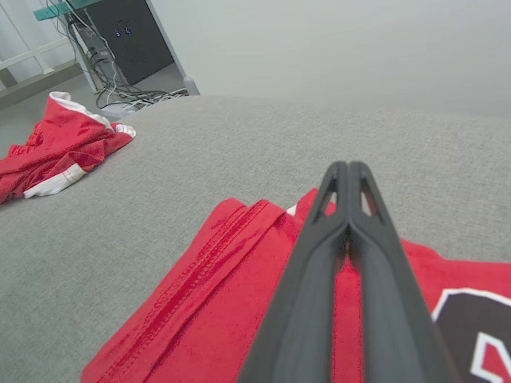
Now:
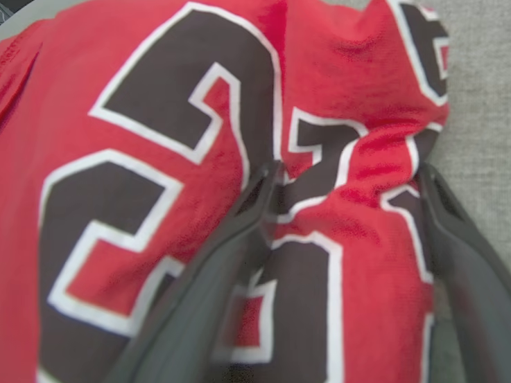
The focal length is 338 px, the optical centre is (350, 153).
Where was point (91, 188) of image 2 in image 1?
out of view
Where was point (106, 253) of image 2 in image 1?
out of view
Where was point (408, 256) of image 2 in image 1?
out of view
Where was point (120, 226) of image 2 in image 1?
out of view
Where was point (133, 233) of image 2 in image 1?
out of view
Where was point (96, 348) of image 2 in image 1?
out of view
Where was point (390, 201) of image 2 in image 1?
out of view
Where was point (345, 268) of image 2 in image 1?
out of view
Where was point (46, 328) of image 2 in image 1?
out of view
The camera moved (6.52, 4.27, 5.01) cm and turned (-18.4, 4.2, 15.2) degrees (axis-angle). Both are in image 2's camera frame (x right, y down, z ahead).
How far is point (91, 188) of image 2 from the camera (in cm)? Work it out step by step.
In image 1: out of view, so can't triangulate
Depth ~ 7.1 cm
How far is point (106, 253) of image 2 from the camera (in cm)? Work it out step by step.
In image 1: out of view, so can't triangulate
Depth ~ 6.7 cm
